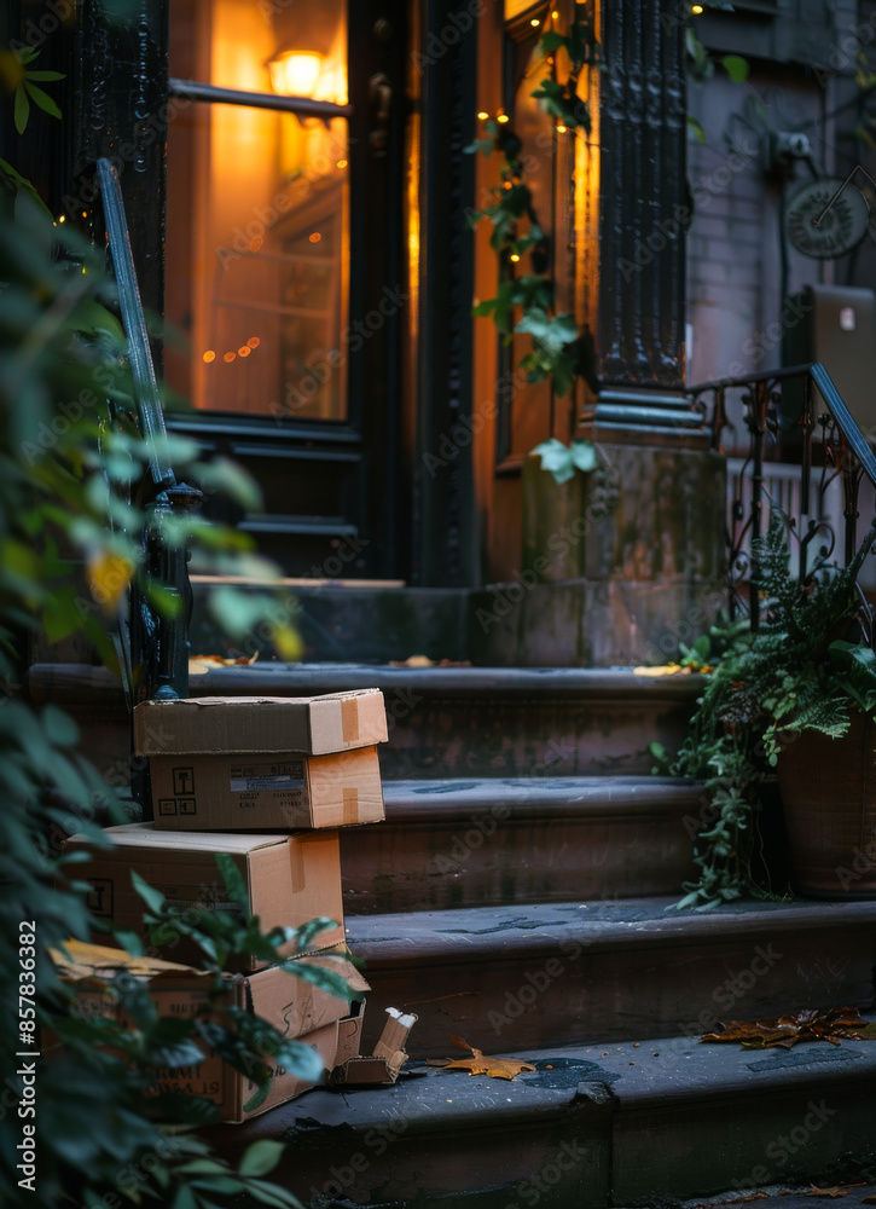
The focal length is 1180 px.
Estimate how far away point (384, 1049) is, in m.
2.31
